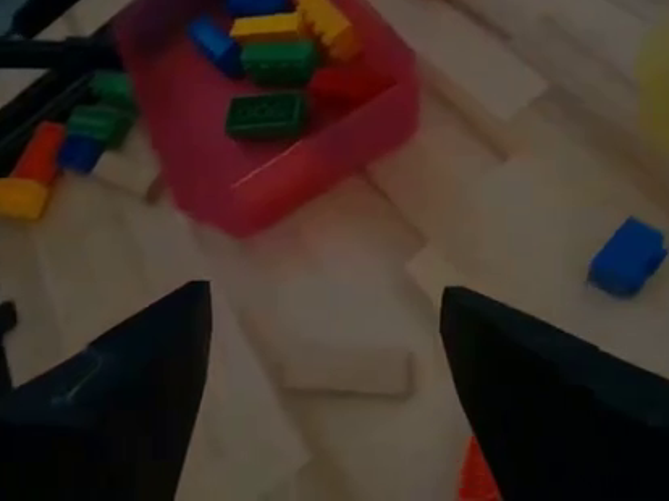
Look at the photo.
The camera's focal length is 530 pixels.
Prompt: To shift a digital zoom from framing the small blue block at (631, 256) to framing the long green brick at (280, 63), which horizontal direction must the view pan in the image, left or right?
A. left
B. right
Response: A

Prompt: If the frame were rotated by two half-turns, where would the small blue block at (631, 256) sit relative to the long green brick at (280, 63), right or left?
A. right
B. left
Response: A

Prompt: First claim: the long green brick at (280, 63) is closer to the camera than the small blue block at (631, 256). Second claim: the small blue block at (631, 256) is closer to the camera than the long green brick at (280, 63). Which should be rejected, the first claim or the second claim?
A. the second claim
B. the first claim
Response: B

